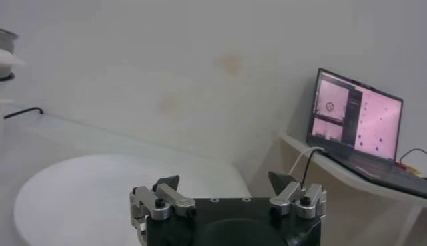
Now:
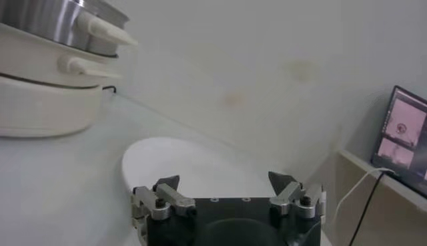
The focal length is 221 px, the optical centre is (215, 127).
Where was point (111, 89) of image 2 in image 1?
[37, 111]
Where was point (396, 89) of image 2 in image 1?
[320, 71]
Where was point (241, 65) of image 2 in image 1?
[172, 67]
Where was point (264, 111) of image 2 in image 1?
[203, 109]
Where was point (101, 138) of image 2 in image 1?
[9, 168]
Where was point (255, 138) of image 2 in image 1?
[200, 137]
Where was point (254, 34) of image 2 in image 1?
[179, 34]
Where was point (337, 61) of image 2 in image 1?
[264, 52]
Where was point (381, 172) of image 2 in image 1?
[312, 151]
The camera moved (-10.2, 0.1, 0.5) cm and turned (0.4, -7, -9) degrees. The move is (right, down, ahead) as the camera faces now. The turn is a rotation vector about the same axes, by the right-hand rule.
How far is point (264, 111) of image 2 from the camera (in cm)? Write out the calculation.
Same point in image 1: (203, 109)
Lens distortion: small
Without the rotation = (203, 109) rotated by (-0.4, 7, 9) degrees = (233, 111)
Shift in x = 233 - 264 = -31 px
Pixels from centre = 233 - 215 = 18 px
Depth = (focal length · move right - pixels from centre · move ahead) / shift = (221 · (-10.2) - 18 · 0.5) / (-31) = (-2254.2 - 9) / (-31) = -2263.2 / (-31) = 73.0 cm
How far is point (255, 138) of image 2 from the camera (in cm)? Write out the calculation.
Same point in image 1: (200, 137)
Lens distortion: small
Without the rotation = (200, 137) rotated by (-0.4, 7, 9) degrees = (225, 138)
Shift in x = 225 - 255 = -30 px
Pixels from centre = 225 - 215 = 10 px
Depth = (focal length · move right - pixels from centre · move ahead) / shift = (221 · (-10.2) - 10 · 0.5) / (-30) = (-2254.2 - 5) / (-30) = -2259.2 / (-30) = 75.3 cm
